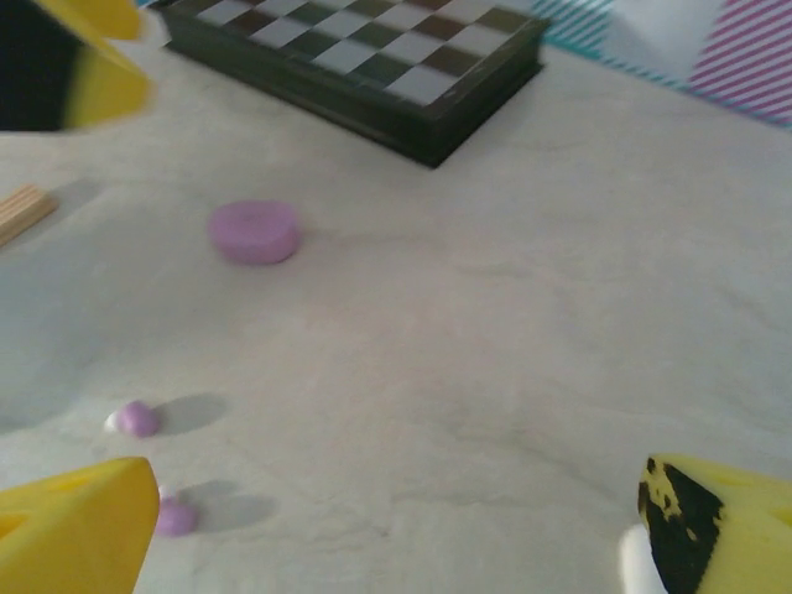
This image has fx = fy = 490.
fingertips → the white case at column 632, row 567 (m): 0.167
